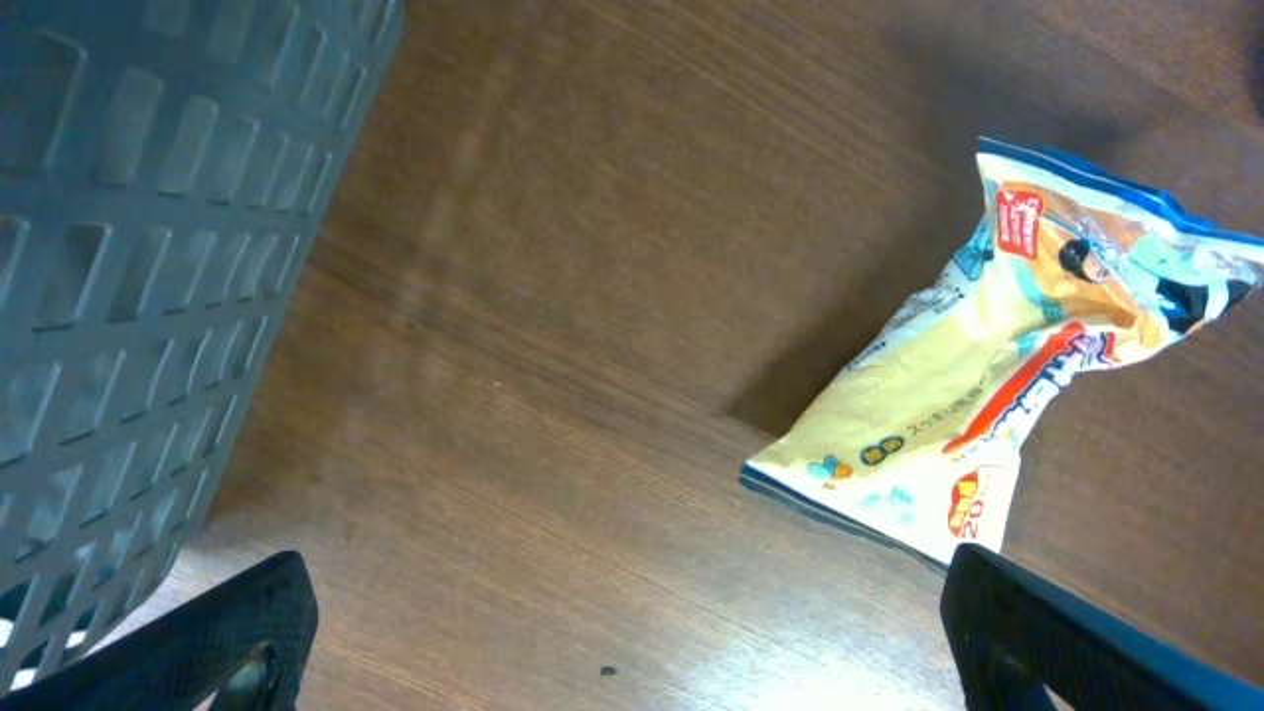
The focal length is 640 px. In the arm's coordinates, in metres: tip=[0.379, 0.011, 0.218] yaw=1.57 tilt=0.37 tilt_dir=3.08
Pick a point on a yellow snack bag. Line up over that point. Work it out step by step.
Yellow snack bag: at (1091, 275)
Where the gripper would land: (619, 385)
Offset right in the picture: about 0.173 m
Offset up in the picture: about 0.052 m
Picture right, in the arm's axes = (cos(yaw), sin(yaw)) = (cos(1.57), sin(1.57)) = (0.001, 1.000)
Picture up, in the arm's axes = (-sin(yaw), cos(yaw)) = (-1.000, 0.001)
Move = offset right * picture right + offset up * picture up = 0.173 * (0.001, 1.000) + 0.052 * (-1.000, 0.001) = (-0.052, 0.173) m
Goal = tip + move = (0.379, 0.011) + (-0.052, 0.173) = (0.327, 0.184) m
Distance to move = sqrt((-0.052)^2 + 0.173^2) = 0.181 m
Lined up already (within 0.02 m)? 0.181 >= 0.02, so no
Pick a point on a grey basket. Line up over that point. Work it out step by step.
Grey basket: at (186, 101)
Where the gripper would land: (619, 385)
Offset right in the picture: about -0.108 m
Offset up in the picture: about 0.091 m
Picture right, in the arm's axes = (cos(yaw), sin(yaw)) = (cos(1.57), sin(1.57)) = (0.001, 1.000)
Picture up, in the arm's axes = (-sin(yaw), cos(yaw)) = (-1.000, 0.001)
Move = offset right * picture right + offset up * picture up = -0.108 * (0.001, 1.000) + 0.091 * (-1.000, 0.001) = (-0.091, -0.108) m
Goal = tip + move = (0.379, 0.011) + (-0.091, -0.108) = (0.288, -0.097) m
Distance to move = sqrt((-0.091)^2 + (-0.108)^2) = 0.141 m
Lined up already (within 0.02 m)? 0.141 >= 0.02, so no
